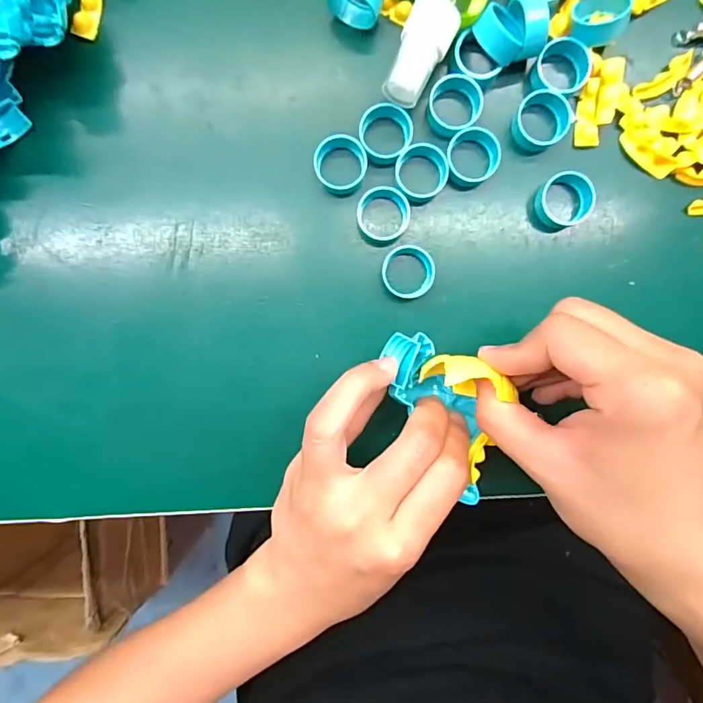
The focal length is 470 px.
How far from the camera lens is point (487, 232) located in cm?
24.0

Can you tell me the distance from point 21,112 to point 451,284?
228 millimetres

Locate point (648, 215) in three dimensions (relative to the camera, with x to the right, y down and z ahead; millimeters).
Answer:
(151, -69, 239)

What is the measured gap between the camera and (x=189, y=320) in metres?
0.244

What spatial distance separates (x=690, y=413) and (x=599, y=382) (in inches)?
1.11

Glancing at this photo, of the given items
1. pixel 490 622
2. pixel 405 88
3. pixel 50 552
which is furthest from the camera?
pixel 50 552

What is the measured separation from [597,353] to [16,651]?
78.0 centimetres

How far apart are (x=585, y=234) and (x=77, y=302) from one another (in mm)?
264

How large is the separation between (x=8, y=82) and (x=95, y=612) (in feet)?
2.052

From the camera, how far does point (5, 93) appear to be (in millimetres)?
228

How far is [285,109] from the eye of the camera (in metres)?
0.234

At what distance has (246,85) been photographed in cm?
23.5

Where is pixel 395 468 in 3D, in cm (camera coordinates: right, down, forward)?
(1.8, 4.9, 19.4)

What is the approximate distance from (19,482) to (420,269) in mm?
239

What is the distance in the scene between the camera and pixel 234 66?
0.776ft

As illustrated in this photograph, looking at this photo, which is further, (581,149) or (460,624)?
(460,624)

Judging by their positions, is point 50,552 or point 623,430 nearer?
point 623,430

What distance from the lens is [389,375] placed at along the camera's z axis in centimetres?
20.4

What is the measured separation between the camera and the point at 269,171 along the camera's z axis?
23.4 centimetres

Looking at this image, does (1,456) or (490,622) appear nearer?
(1,456)

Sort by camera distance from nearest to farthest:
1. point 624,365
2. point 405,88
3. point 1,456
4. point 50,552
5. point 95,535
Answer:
point 624,365, point 405,88, point 1,456, point 95,535, point 50,552

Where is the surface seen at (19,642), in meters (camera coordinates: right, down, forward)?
(-0.431, 0.378, 0.609)

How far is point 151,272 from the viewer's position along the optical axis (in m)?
0.240
